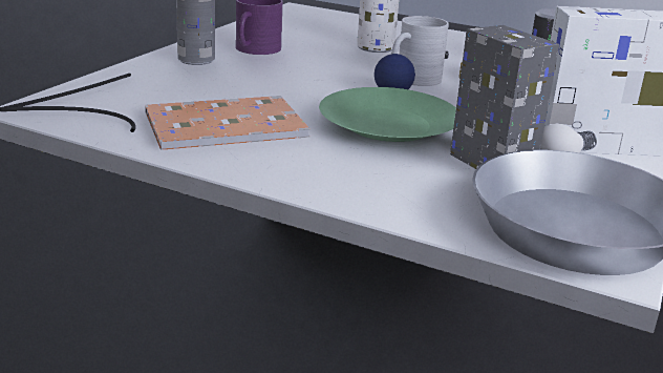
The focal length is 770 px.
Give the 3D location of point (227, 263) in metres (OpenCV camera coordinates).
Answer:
(-0.336, 0.246, 2.484)

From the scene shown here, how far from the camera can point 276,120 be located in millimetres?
1090

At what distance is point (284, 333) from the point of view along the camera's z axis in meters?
2.173

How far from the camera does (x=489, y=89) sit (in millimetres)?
956

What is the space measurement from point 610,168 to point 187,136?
1.767 ft

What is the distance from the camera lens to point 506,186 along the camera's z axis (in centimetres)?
93.5

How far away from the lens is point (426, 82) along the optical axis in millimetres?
1303

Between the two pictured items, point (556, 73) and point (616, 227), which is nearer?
point (616, 227)

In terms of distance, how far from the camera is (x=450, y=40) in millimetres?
1588

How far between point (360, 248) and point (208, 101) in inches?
60.56

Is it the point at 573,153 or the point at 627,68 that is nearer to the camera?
the point at 573,153

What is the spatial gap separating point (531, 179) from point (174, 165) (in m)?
0.444

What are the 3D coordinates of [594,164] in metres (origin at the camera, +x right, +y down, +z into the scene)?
(0.323, -0.027, 0.952)

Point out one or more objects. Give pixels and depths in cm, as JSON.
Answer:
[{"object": "box", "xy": [618, 76], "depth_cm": 103.1}, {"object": "can", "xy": [195, 26], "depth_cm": 130.6}, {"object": "ball", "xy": [394, 71], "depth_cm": 121.3}]

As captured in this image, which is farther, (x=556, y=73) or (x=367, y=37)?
(x=367, y=37)

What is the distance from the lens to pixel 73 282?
2.336 meters

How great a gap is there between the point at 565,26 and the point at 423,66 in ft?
1.063

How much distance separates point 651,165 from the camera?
3.457 feet
